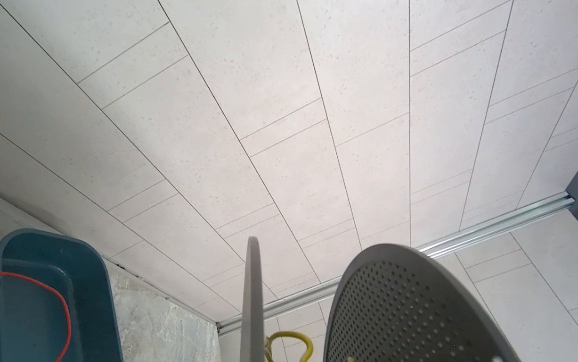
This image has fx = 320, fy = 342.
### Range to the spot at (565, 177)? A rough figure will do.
32 in

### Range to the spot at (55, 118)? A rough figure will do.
15 in

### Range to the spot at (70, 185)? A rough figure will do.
17 in

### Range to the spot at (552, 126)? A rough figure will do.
26 in

